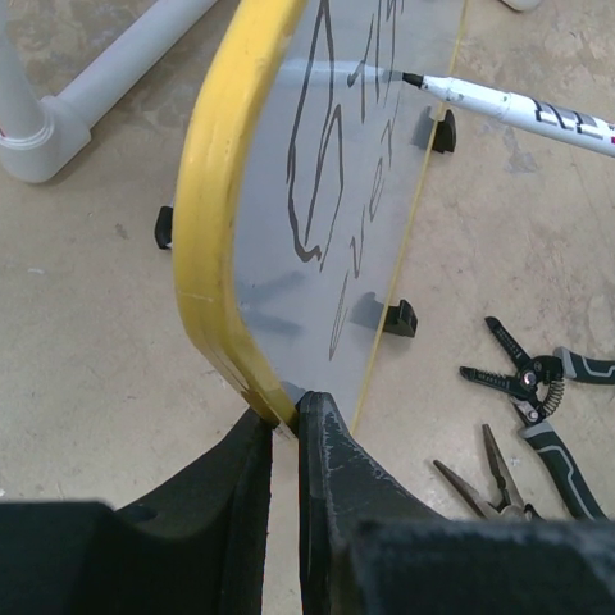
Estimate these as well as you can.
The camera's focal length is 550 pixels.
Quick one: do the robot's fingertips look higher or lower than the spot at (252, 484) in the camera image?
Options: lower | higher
higher
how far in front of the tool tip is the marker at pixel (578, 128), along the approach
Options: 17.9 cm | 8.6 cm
8.6 cm
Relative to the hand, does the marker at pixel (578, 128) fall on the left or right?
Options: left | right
right
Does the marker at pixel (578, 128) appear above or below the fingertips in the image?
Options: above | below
above
